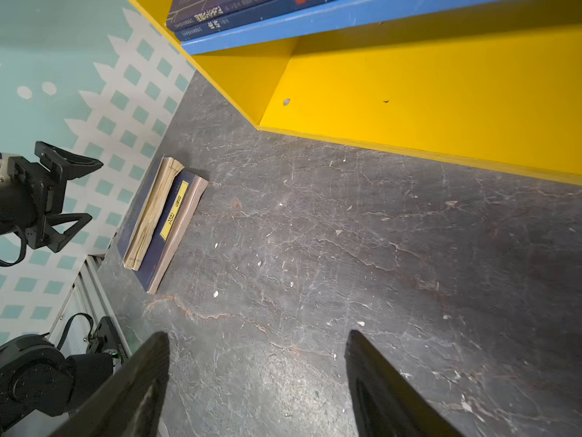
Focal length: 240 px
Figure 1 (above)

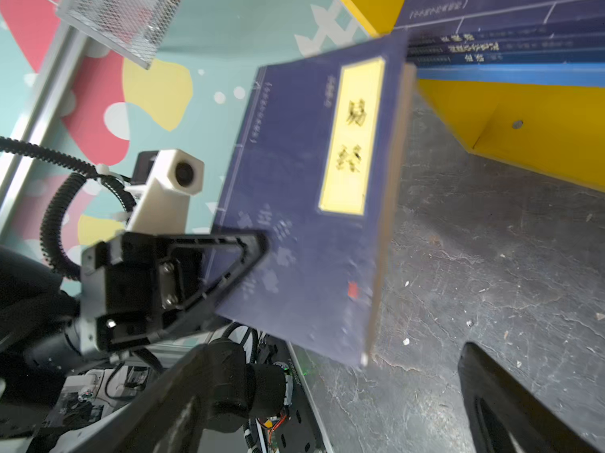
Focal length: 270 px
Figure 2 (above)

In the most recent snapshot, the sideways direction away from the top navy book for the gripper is left.
